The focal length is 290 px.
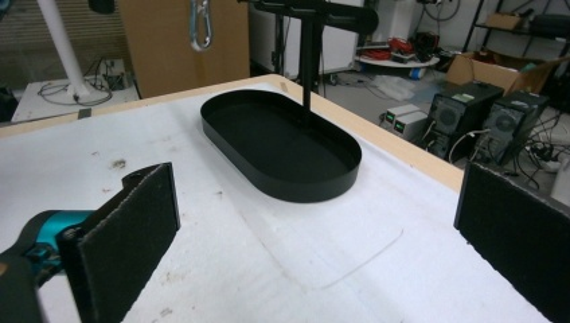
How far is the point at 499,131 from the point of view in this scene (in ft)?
4.60

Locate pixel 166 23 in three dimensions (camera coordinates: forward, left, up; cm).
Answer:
(177.1, 72.4, 83.7)

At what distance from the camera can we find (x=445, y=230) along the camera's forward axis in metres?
0.31

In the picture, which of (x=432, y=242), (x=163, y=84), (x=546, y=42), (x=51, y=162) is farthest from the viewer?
(x=546, y=42)

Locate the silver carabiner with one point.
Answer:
[199,26]

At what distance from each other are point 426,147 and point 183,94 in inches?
52.24

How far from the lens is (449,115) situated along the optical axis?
140.7 cm

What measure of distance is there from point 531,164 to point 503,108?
396 mm

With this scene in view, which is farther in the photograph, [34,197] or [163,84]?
[163,84]

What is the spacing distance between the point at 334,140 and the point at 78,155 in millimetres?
368

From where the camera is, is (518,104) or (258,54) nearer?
(518,104)

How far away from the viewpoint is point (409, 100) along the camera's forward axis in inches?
92.26

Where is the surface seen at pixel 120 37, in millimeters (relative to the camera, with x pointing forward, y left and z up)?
(3291, 1867, 1406)

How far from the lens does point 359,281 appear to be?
0.843 feet

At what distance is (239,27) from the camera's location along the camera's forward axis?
197.4 cm

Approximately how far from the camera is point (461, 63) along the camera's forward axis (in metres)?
2.30

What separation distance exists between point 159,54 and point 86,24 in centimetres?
198.6

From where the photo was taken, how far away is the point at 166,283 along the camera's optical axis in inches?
9.89
